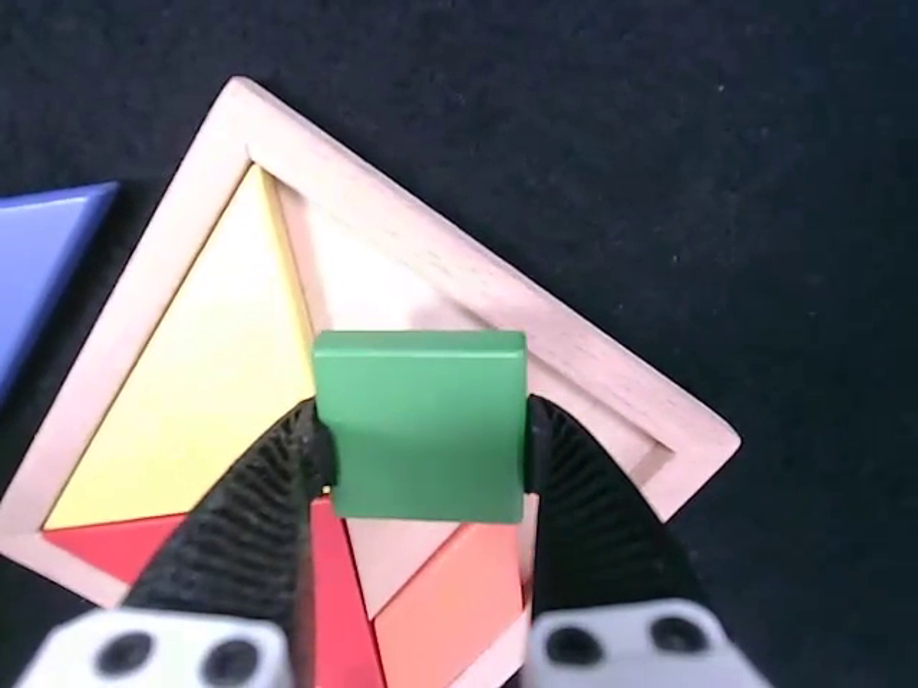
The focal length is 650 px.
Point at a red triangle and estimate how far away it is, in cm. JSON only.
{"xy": [337, 609], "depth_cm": 16.2}
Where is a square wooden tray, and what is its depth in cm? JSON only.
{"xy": [574, 334], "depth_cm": 13.7}
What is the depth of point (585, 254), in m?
0.13
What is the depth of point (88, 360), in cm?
13.4
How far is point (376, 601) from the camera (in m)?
0.16
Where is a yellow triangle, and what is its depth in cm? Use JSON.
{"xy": [202, 403], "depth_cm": 13.9}
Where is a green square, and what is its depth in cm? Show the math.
Position in the image: (419, 422)
Edges: (327, 427), (525, 427)
Size in pixels = 525 − 327 = 198 px
True size ≈ 3.6 cm
Distance from the camera = focal length × true size ÷ size in pixels = 650 × 3.6 ÷ 198 = 11.8 cm
